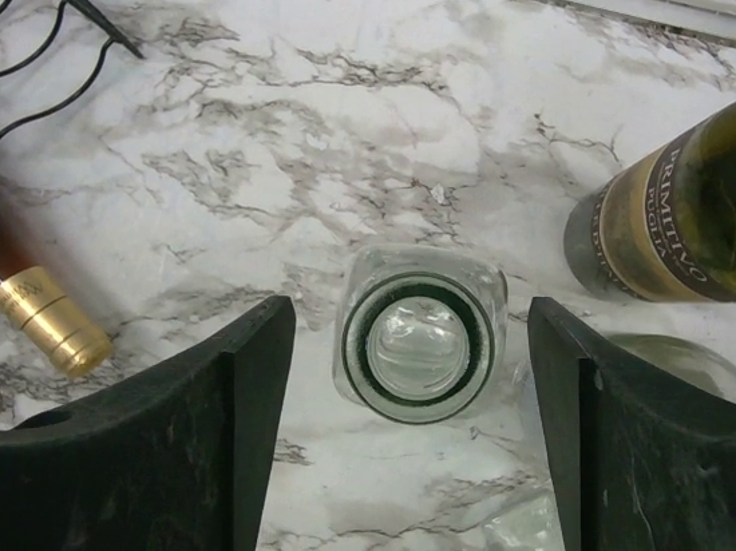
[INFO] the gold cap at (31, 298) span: 6.6 centimeters
